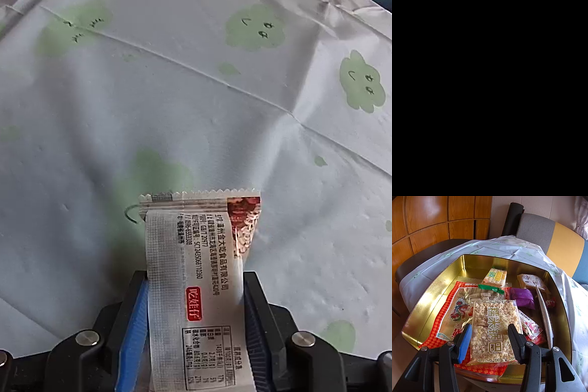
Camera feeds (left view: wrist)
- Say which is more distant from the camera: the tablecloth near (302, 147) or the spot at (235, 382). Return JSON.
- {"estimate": "tablecloth near (302, 147)"}
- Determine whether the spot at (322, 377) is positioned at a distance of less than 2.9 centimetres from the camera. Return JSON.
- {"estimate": false}
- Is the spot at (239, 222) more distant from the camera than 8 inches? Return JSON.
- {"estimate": false}
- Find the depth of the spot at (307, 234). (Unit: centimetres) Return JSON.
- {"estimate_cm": 15.5}
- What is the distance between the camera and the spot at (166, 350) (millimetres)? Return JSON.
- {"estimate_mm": 103}
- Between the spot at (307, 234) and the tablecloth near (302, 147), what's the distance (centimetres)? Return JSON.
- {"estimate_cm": 5.3}
